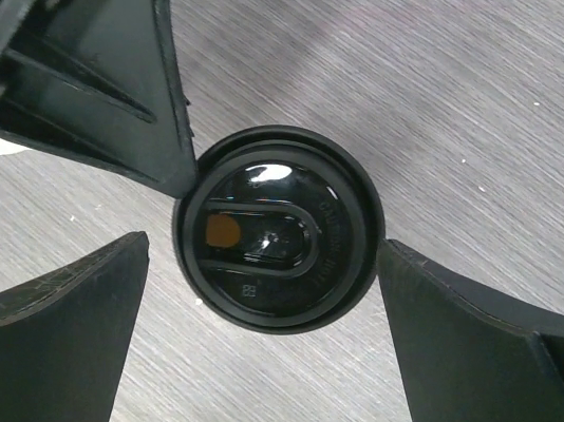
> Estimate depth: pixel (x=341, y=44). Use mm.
279 mm
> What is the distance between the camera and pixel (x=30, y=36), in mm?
108 mm
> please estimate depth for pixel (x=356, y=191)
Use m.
0.164 m
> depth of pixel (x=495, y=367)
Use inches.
2.9 in
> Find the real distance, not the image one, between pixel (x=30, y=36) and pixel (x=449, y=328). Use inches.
5.1 in
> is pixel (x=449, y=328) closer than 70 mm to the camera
no
